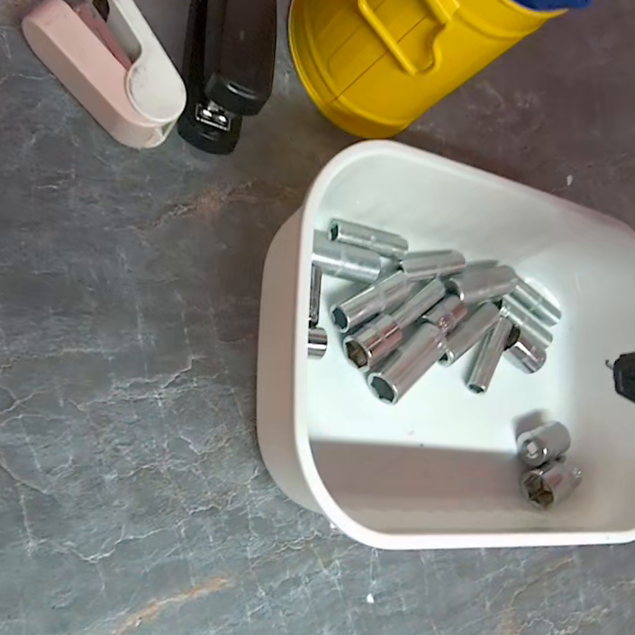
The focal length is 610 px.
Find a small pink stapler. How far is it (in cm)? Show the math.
Pixel: (98, 44)
Opposite edges: (71, 92), (154, 36)
Span in the image = √((154 − 71)² + (92 − 36)²) = 100 px
Physical span ≈ 4.2 cm
Depth = focal length × physical span ÷ span in the image = 610 × 4.2 ÷ 100 = 25.6 cm
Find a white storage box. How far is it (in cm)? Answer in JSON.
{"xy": [410, 472], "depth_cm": 33.3}
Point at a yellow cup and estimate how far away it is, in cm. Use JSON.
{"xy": [398, 18], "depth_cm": 26.5}
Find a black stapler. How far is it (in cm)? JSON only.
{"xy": [230, 22], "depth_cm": 26.0}
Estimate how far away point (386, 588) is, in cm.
32.2
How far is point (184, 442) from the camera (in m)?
0.279
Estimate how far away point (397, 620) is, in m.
0.324
